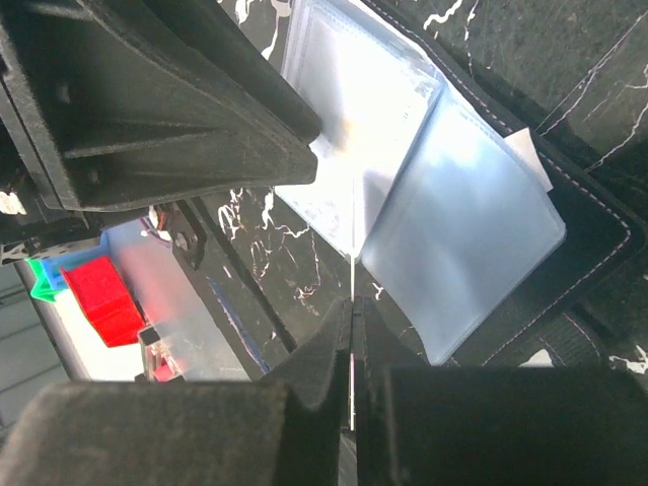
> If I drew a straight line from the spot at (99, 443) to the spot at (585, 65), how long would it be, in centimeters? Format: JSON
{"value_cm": 13.2}
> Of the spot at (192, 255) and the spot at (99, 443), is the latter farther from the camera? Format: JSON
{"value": false}
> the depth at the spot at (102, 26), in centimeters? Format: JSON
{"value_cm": 11.6}
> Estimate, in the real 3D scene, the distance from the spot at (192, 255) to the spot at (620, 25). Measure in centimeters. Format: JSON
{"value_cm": 41.1}
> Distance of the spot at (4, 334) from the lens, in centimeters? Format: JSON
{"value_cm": 219.1}
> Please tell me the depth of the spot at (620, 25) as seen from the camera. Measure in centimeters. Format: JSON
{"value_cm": 10.2}
